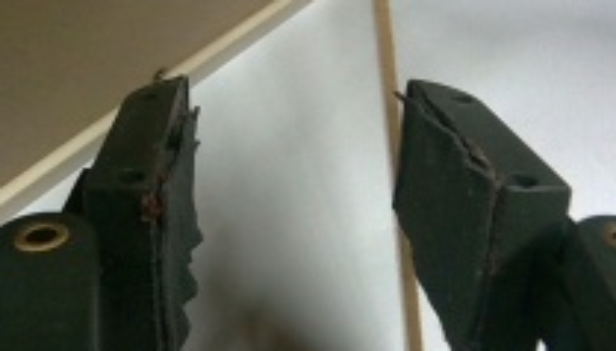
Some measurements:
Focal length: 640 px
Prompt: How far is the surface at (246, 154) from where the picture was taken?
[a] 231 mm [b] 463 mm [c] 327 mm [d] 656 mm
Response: [a]

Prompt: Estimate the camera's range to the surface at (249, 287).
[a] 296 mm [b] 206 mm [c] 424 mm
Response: [b]

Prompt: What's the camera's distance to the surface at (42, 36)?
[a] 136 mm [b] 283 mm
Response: [a]

